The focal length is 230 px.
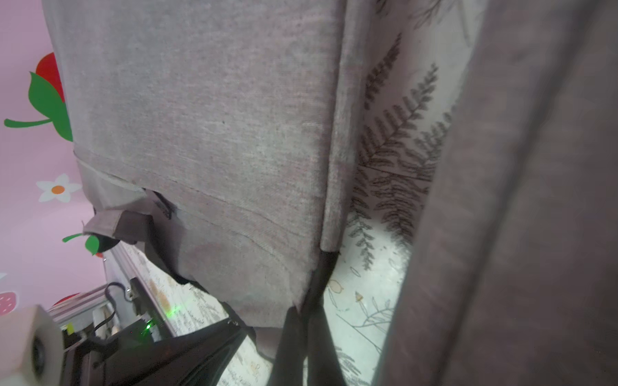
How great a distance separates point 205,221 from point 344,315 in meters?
0.10

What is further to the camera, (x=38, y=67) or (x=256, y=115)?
(x=38, y=67)

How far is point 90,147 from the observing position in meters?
0.20

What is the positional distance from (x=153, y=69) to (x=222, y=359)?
0.582 feet

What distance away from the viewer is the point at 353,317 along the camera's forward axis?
0.14 metres

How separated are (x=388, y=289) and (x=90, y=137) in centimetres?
25.5

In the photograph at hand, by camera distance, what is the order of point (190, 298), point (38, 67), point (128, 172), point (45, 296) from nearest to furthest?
point (128, 172) < point (190, 298) < point (38, 67) < point (45, 296)

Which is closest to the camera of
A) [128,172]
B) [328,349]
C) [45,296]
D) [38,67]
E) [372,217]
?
[328,349]

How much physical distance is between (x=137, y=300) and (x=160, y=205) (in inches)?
14.51

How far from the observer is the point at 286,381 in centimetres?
6.1

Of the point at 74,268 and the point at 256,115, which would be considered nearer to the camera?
the point at 256,115

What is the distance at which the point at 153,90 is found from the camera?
12.2cm

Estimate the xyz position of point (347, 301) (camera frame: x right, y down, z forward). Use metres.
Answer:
(0.023, 0.060, 0.137)

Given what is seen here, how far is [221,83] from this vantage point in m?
0.09

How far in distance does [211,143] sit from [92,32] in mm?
129

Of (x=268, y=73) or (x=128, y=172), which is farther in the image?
(x=128, y=172)

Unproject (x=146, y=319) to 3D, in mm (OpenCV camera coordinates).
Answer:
(-283, 204, 396)

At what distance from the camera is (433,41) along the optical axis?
8.0cm

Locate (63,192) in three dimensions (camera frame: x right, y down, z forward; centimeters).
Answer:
(-49.0, -0.2, 45.0)

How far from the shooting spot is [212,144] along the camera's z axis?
0.10 metres

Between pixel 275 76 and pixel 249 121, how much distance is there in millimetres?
19

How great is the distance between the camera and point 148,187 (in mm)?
151

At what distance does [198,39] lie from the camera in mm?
93
